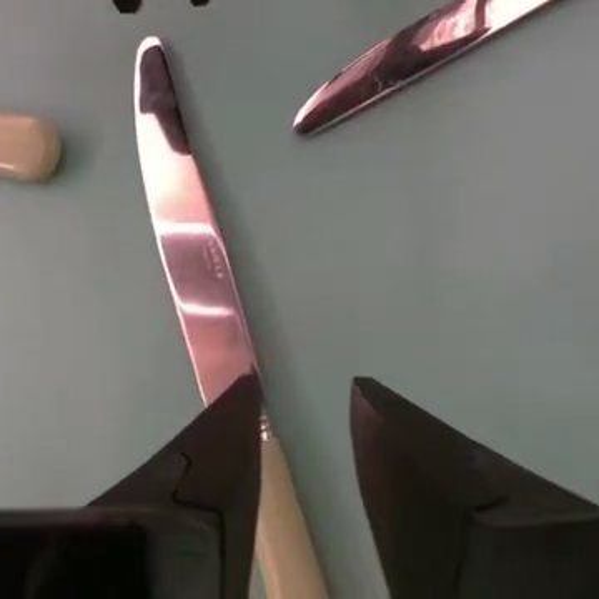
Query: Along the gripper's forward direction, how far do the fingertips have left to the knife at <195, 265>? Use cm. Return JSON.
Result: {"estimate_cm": 5}
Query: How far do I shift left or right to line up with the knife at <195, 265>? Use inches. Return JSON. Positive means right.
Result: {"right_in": -1}
